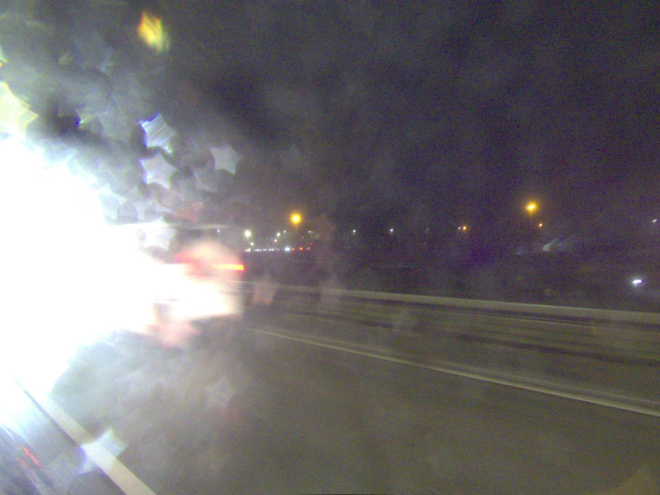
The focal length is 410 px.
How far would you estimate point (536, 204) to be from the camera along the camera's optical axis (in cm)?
1069

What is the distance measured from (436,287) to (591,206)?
5241mm

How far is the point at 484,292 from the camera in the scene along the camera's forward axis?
9464mm

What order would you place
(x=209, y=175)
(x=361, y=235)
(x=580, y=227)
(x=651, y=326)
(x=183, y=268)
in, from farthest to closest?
1. (x=361, y=235)
2. (x=580, y=227)
3. (x=183, y=268)
4. (x=651, y=326)
5. (x=209, y=175)

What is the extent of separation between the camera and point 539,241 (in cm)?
1103

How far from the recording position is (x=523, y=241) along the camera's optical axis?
1108 cm

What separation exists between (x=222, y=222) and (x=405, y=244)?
7419 mm

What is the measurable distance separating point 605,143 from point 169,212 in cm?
1257

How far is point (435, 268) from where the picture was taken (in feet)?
34.8

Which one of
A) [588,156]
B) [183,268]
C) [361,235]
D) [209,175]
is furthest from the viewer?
[361,235]

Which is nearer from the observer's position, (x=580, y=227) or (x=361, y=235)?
(x=580, y=227)

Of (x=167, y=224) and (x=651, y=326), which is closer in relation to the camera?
(x=651, y=326)

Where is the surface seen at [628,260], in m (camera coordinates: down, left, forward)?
(0.36, -8.26, 11.06)

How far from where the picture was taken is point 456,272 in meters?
11.4

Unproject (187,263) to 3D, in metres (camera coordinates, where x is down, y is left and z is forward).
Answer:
(0.21, 1.92, 5.65)

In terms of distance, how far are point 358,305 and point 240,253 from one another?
6.88 feet

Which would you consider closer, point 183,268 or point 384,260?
point 183,268

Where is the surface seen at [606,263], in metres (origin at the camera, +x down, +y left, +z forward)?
(0.44, -7.87, 11.41)

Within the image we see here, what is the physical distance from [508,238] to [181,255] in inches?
355

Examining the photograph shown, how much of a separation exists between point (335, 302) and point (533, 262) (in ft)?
22.2

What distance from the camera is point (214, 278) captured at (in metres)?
5.92

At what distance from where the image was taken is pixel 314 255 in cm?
1619

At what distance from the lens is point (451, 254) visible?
11.6 m
